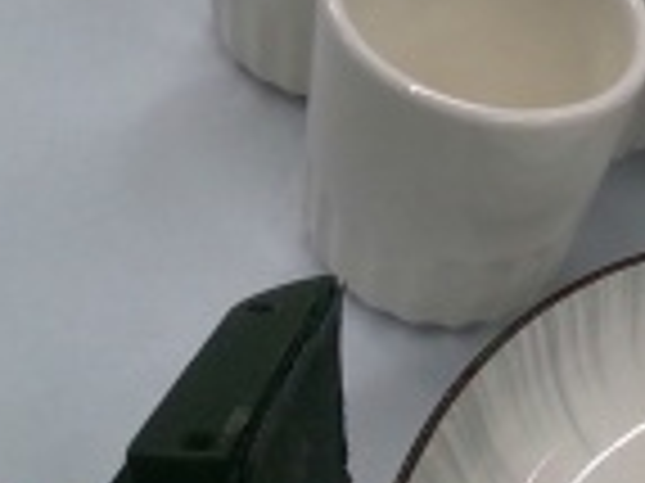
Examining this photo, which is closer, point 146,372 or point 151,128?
point 146,372

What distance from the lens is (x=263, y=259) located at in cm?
22.5

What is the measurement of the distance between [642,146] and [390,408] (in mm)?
101

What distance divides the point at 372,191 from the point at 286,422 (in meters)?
0.11

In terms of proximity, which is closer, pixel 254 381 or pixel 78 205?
pixel 254 381

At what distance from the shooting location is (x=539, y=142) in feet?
0.54

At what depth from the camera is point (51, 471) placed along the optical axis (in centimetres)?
19.2

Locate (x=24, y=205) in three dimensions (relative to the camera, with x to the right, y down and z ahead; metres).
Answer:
(-0.063, -0.007, 0.230)

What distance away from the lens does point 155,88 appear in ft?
0.84

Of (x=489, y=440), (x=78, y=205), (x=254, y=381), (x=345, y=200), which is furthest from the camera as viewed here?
(x=78, y=205)

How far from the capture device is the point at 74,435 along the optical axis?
19.6cm

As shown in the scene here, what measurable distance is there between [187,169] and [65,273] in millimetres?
38

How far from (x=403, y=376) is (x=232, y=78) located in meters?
0.10

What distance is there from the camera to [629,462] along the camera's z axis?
0.18 meters

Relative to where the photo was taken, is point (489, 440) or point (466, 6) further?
point (466, 6)

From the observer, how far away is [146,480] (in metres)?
0.07

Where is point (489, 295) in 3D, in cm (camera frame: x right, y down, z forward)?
(3.5, 1.1, 20.3)

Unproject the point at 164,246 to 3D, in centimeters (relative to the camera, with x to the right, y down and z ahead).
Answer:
(-3.3, 0.1, 22.6)

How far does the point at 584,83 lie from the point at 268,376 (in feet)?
0.45

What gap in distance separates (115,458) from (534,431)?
80 mm

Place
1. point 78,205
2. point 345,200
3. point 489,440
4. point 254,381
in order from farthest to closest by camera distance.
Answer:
point 78,205 → point 345,200 → point 489,440 → point 254,381

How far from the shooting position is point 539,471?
0.17 meters

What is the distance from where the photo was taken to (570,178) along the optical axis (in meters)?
0.18
